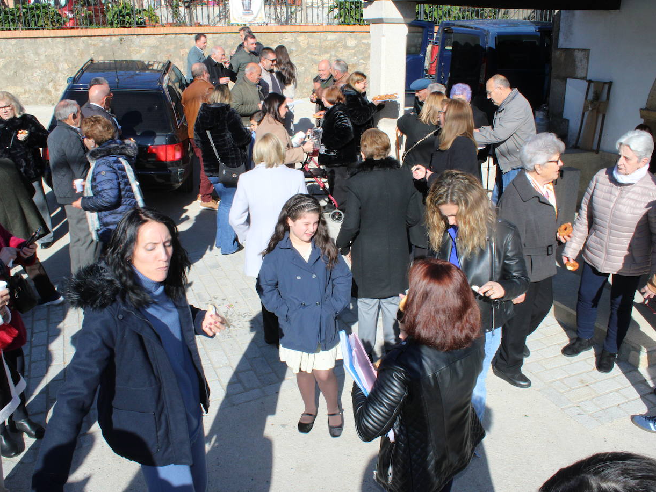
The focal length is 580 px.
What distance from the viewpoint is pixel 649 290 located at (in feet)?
12.3

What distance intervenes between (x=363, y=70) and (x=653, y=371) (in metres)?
13.6

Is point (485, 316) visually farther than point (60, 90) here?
No

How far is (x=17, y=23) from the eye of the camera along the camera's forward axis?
14413mm

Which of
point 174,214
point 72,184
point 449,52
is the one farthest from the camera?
point 449,52

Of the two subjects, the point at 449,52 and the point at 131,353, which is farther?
the point at 449,52

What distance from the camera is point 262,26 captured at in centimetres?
1562

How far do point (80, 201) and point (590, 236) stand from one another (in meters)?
4.30

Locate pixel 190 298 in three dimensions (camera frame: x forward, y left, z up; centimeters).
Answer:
(596, 141, -54)

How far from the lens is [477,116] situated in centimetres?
750

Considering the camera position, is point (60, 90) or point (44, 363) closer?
point (44, 363)

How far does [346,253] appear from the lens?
4504 mm

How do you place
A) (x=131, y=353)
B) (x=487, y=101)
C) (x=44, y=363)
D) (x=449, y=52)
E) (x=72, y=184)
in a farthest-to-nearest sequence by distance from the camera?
(x=449, y=52) → (x=487, y=101) → (x=72, y=184) → (x=44, y=363) → (x=131, y=353)

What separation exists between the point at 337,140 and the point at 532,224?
364cm

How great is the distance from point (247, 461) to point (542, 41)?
11.5 meters

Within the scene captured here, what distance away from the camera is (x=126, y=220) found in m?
2.51

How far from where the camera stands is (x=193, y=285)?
20.6 ft

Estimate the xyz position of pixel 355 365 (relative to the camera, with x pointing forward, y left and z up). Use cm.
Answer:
(265, -12, -54)

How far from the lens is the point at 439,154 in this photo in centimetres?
566

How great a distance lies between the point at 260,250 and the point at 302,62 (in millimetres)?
12236

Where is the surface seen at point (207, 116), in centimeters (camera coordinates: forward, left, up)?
(655, 136, 146)

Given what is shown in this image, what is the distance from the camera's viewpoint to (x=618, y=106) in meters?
7.81

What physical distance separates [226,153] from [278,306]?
11.2 ft
